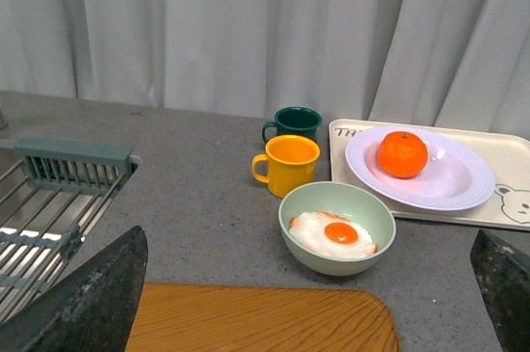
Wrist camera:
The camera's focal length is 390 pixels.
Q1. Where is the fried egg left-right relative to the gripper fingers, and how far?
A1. 6.4 centimetres right

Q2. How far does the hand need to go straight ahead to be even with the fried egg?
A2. Approx. 27.9 centimetres

